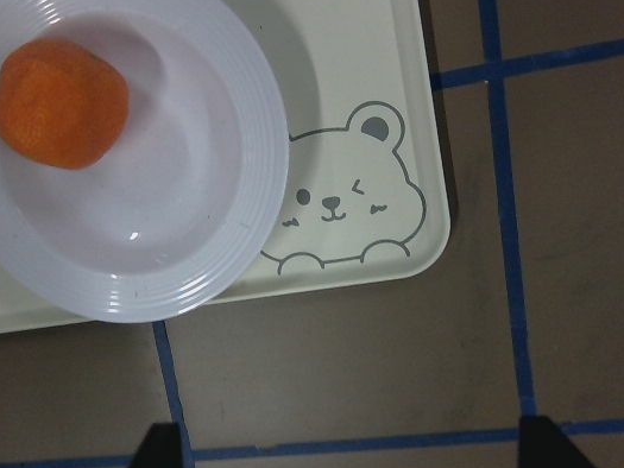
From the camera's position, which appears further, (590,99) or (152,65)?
(152,65)

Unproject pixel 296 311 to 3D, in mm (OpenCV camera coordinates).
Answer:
(-10, 53, 374)

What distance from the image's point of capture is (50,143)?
1.016ft

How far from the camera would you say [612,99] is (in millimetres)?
323

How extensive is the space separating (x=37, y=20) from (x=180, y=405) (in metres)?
0.271

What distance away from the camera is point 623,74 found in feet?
1.048

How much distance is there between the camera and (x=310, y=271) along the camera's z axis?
0.365 metres

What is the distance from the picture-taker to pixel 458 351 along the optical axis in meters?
0.364

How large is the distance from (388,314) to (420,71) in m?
0.155

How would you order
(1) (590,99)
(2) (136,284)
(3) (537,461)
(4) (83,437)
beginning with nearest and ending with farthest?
1. (3) (537,461)
2. (1) (590,99)
3. (2) (136,284)
4. (4) (83,437)

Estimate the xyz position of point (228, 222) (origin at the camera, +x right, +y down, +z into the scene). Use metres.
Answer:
(-0.055, -0.007, 0.363)

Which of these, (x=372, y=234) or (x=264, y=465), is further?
(x=264, y=465)

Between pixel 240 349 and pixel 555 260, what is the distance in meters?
0.214

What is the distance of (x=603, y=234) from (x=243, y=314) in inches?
9.24

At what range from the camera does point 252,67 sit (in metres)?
0.333

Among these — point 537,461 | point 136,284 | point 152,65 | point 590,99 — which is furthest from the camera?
point 136,284

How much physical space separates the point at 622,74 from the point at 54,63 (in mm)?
321

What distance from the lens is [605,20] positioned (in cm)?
31.5

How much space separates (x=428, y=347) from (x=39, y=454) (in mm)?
306

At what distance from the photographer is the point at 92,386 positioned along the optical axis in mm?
404

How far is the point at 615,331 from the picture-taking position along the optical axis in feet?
1.144

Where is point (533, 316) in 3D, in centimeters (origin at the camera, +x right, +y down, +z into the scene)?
(14.1, 5.3, 35.4)

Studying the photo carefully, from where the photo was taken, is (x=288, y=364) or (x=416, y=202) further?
(x=288, y=364)
